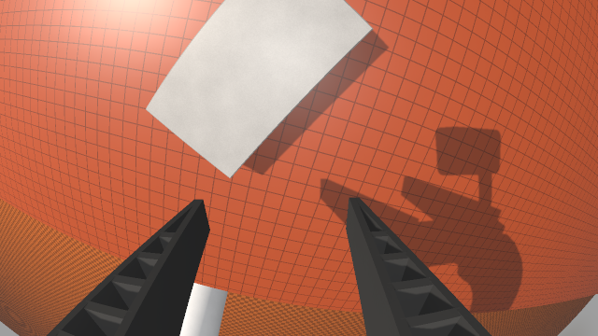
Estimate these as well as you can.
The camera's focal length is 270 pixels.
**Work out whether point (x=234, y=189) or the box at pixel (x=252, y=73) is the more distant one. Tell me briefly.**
Point (x=234, y=189) is the farther one.

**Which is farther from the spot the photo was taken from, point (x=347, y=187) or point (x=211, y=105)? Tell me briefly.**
Point (x=347, y=187) lies farther out.

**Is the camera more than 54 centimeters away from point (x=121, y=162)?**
no

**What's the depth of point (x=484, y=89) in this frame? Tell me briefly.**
Somewhere near 19.3 centimeters.

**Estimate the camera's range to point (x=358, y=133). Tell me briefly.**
About 21.1 centimeters from the camera.

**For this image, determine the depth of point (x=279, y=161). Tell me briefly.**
Its depth is about 22.0 centimeters.

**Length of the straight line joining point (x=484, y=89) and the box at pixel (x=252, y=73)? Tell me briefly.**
It's about 19.3 centimeters.

